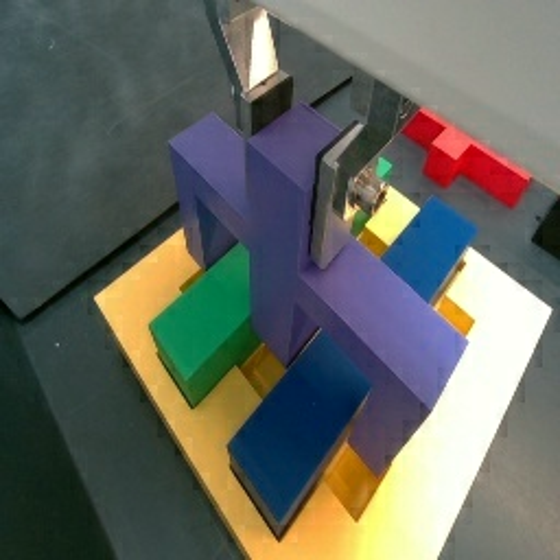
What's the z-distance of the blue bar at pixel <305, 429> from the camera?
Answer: 16.9 cm
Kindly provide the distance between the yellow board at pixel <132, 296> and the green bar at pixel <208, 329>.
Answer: 8.0 cm
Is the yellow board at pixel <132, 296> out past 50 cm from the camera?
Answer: no
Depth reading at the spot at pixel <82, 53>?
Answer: 30.4 cm
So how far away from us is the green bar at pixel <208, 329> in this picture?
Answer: 19.4 cm
